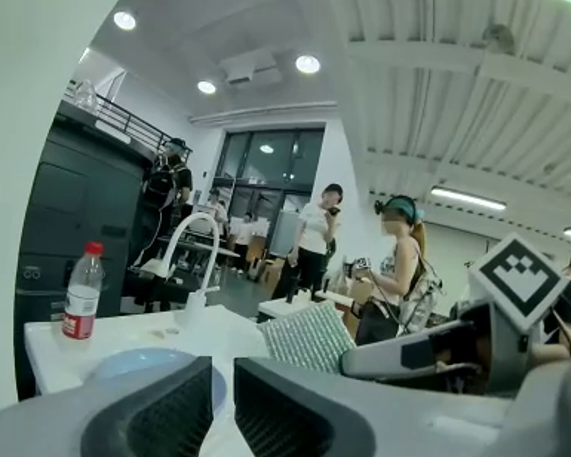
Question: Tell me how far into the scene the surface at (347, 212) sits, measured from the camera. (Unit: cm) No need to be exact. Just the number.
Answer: 494

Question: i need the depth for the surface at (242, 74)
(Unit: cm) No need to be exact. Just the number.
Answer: 471

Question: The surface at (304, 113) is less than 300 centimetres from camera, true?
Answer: No

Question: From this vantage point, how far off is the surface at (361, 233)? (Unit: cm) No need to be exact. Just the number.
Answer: 481

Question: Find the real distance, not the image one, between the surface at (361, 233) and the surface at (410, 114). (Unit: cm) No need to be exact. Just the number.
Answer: 276

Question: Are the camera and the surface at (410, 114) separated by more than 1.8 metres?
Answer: Yes

